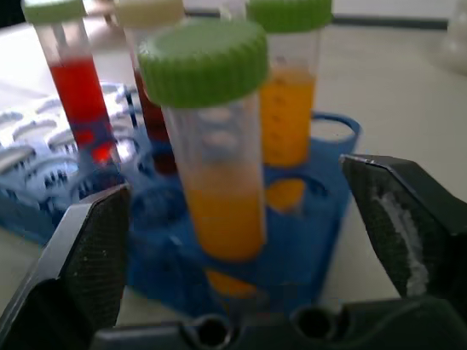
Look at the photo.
(1) What's the minimum gripper opening that fits around the green cap at (203, 63), in millimeters? Return JSON.
Solution: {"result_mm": 33}
(2) Can you tell how far the green cap at (203, 63) is from the camera, in millimeters? Return JSON.
Solution: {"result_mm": 79}
